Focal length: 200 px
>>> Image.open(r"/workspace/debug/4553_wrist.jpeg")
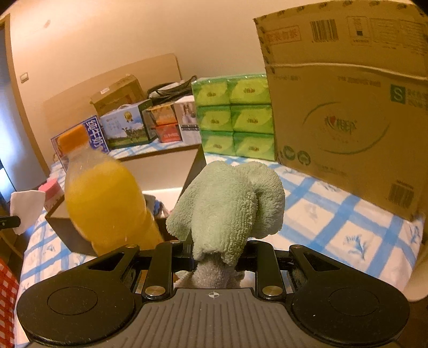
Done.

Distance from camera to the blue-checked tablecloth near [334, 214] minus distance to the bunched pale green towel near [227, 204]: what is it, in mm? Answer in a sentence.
The blue-checked tablecloth near [334, 214] sits 243 mm further back.
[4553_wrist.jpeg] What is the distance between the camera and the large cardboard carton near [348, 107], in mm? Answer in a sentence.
The large cardboard carton near [348, 107] sits about 286 mm away.
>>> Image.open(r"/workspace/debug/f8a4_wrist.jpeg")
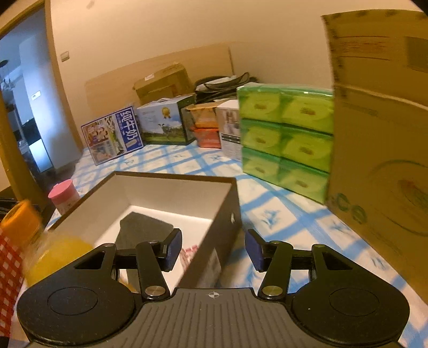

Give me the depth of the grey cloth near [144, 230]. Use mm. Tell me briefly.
Somewhere near 395 mm.
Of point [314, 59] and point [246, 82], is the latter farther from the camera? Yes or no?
yes
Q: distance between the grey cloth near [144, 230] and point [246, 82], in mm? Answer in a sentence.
The distance is about 1300 mm.
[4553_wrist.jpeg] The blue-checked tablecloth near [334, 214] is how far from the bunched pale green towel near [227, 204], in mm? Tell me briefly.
Estimated: 339 mm.
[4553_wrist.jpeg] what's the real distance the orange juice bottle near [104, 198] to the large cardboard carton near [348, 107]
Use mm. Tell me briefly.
Estimated: 398 mm.
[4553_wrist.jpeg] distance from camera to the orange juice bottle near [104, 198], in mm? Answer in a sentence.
Its depth is about 163 mm.
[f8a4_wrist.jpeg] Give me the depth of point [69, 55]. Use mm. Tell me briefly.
Somewhere near 1119 mm.
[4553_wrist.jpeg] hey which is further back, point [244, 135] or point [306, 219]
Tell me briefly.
Probably point [244, 135].
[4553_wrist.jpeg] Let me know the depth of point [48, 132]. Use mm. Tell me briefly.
Close to 1277 mm.
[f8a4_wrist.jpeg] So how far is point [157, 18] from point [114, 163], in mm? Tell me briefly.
approx 1378 mm
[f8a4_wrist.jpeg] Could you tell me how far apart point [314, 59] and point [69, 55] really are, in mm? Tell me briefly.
About 1876 mm, straight-line.
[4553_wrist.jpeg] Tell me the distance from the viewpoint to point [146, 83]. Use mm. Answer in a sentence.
The camera is 1609 mm from point [146, 83].
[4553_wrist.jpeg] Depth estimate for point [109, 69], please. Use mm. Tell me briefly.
Maybe 1391 mm.
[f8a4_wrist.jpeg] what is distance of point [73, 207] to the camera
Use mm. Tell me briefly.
Roughly 379 mm from the viewpoint.
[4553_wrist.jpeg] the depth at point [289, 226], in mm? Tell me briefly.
Roughly 351 mm.
